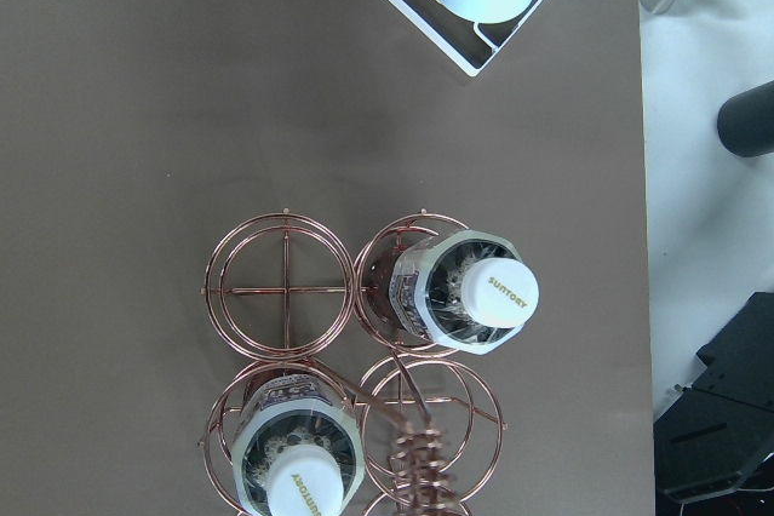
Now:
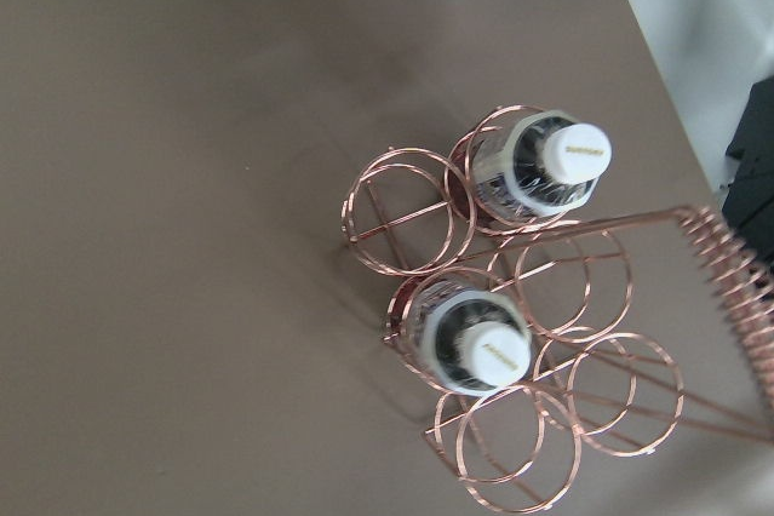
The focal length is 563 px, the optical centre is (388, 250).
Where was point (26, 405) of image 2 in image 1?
out of view
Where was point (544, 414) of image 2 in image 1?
out of view
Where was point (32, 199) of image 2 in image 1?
out of view
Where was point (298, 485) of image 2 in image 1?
out of view
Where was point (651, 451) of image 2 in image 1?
out of view
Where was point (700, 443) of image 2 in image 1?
out of view
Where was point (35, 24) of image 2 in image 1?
out of view
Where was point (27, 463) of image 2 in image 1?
out of view
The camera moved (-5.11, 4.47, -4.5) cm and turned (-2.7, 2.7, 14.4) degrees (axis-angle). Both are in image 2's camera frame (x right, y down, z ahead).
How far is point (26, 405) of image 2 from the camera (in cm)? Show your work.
Same point in image 1: out of view, so can't triangulate
Depth ≈ 43.1 cm
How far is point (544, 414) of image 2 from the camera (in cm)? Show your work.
Same point in image 1: out of view, so can't triangulate
Depth ≈ 51.3 cm
